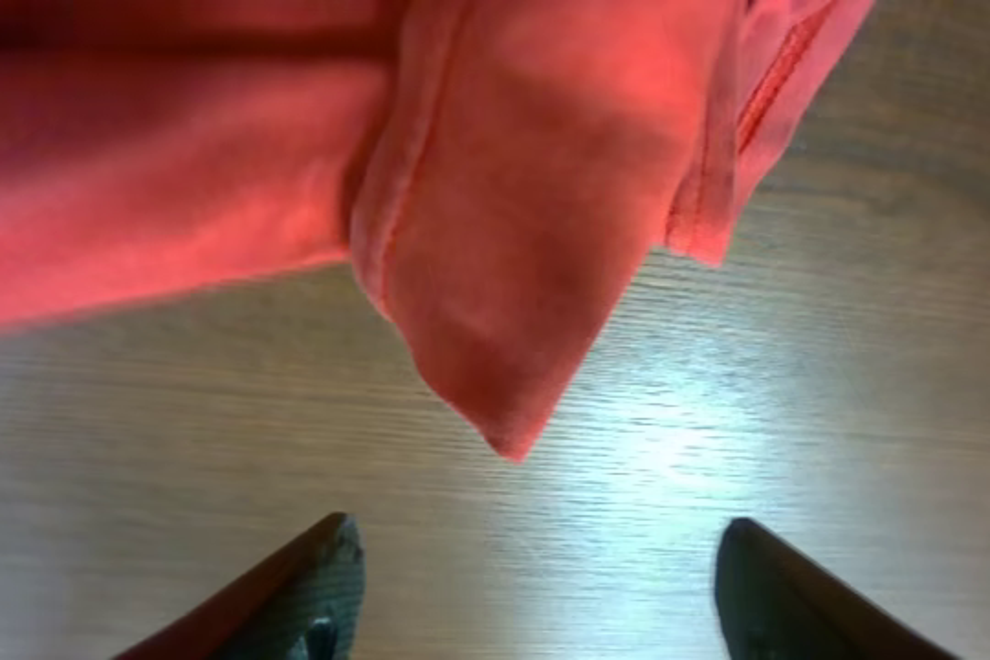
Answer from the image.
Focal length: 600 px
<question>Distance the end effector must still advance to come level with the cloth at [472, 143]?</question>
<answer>0.059 m</answer>
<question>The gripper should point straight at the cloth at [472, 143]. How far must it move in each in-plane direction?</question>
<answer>0.014 m to the left, 0.054 m up</answer>
